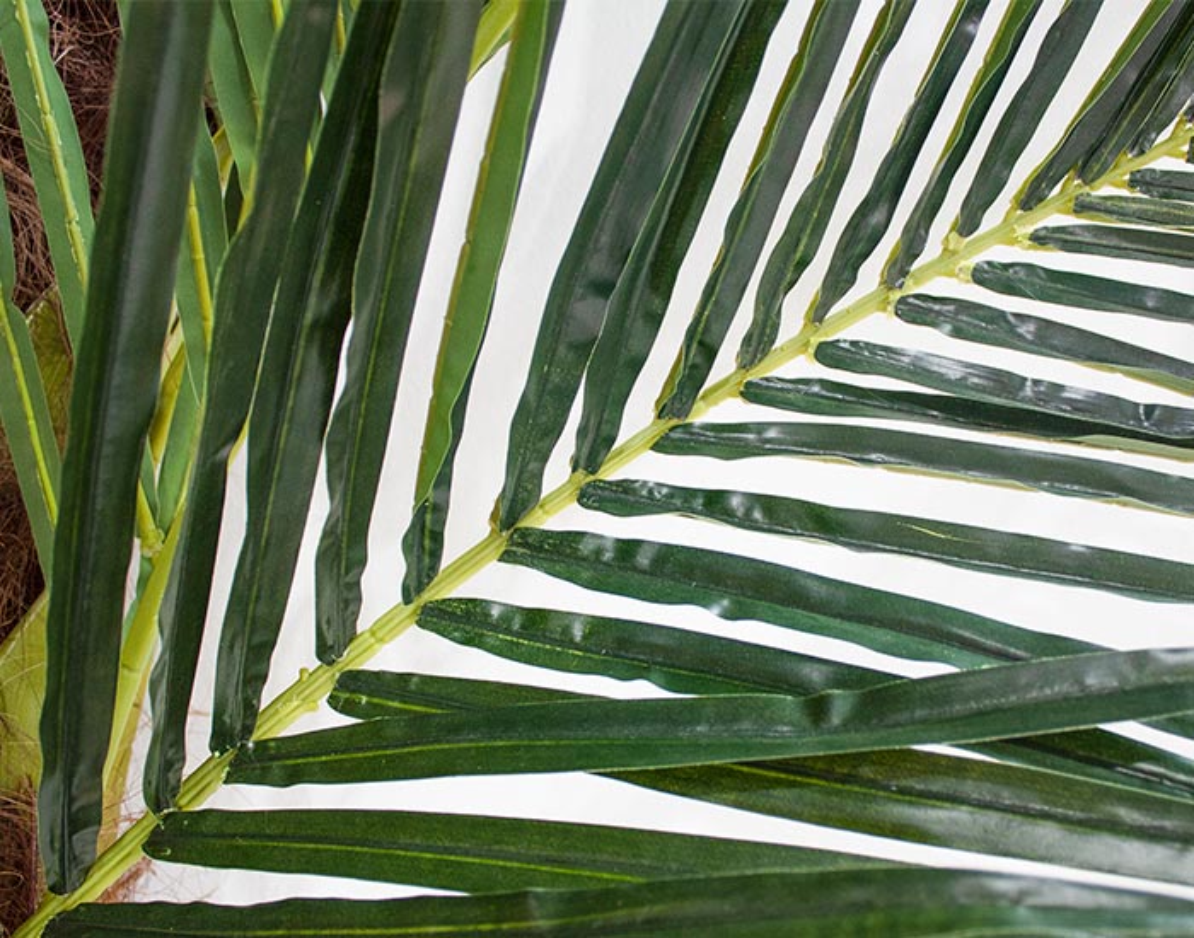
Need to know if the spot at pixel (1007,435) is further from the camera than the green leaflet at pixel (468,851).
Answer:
Yes
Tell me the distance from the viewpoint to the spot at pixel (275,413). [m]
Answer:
Maybe 0.577m.
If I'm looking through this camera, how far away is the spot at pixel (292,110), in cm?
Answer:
Estimated at 49.5cm.
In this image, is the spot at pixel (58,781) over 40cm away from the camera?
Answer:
Yes
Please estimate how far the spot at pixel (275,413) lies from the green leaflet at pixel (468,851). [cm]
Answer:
Just about 16.4cm.
